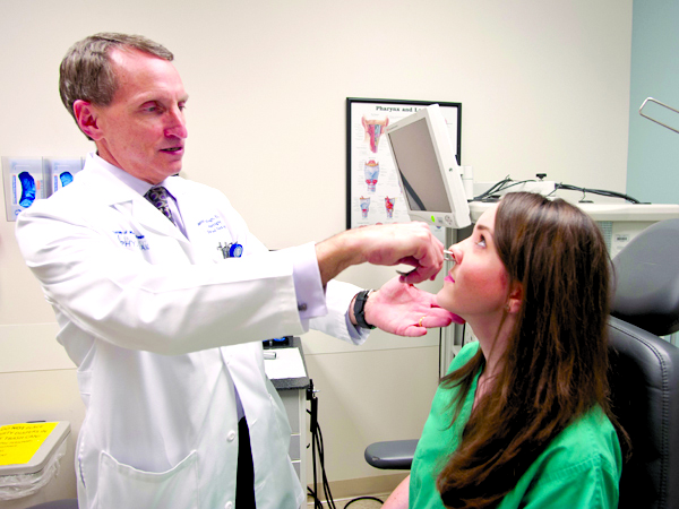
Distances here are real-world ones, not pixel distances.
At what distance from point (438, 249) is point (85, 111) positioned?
83 centimetres

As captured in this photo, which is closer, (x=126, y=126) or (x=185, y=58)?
(x=126, y=126)

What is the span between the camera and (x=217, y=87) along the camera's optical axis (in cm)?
216

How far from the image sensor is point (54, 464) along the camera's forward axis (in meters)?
1.91

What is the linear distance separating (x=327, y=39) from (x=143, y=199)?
1553 millimetres

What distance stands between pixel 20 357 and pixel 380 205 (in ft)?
6.16

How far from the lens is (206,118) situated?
2162mm

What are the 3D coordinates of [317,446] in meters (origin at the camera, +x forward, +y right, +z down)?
(2.36, -0.12, 1.01)

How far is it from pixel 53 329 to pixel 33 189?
654 millimetres

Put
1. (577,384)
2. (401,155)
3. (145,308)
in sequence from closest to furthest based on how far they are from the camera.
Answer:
(145,308)
(577,384)
(401,155)

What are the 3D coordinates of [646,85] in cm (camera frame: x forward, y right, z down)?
(242, 165, -91)

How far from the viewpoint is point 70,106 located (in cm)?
105

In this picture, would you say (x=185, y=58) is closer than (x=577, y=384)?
No

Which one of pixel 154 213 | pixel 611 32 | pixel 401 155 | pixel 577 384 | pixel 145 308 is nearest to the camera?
pixel 145 308

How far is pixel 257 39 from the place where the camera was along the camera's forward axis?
7.12 ft

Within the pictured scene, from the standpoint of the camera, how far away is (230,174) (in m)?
2.21

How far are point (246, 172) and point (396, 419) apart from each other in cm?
158

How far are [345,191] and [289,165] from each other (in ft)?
1.04

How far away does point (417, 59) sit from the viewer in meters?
2.32

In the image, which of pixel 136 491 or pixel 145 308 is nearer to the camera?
pixel 145 308

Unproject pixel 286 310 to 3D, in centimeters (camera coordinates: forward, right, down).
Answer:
(72, -8, 9)

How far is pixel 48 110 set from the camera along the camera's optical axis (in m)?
2.02

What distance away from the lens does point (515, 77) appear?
2.43m
